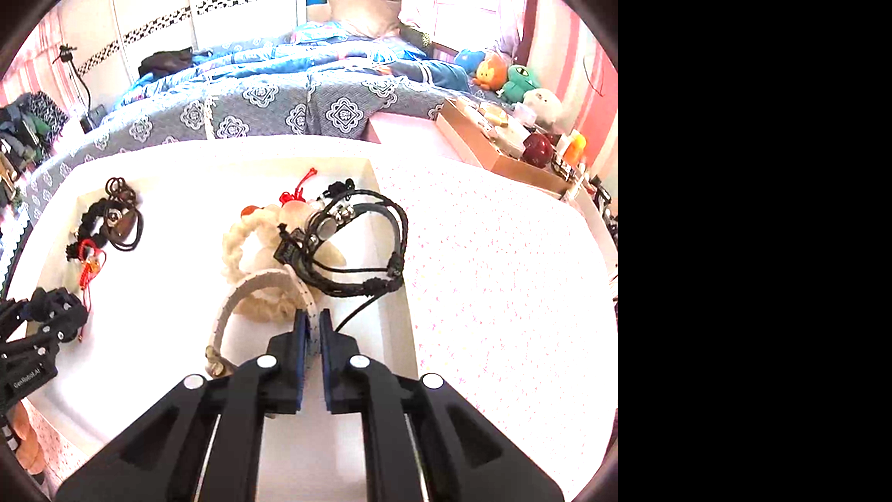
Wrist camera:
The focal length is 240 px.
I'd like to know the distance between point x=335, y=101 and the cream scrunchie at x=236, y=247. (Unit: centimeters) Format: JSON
{"estimate_cm": 47.8}
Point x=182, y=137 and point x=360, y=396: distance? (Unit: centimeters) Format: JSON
{"estimate_cm": 66.8}
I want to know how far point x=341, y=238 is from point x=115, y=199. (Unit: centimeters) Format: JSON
{"estimate_cm": 22.4}
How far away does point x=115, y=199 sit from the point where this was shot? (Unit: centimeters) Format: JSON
{"estimate_cm": 17.5}
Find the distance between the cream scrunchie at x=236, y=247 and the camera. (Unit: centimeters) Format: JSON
{"estimate_cm": 13.5}
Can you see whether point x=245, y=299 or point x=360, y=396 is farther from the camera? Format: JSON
{"estimate": "point x=245, y=299"}
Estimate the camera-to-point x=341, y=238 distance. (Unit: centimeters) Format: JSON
{"estimate_cm": 17.5}
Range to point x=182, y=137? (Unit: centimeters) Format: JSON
{"estimate_cm": 50.8}
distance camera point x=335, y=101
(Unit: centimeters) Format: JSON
{"estimate_cm": 45.5}
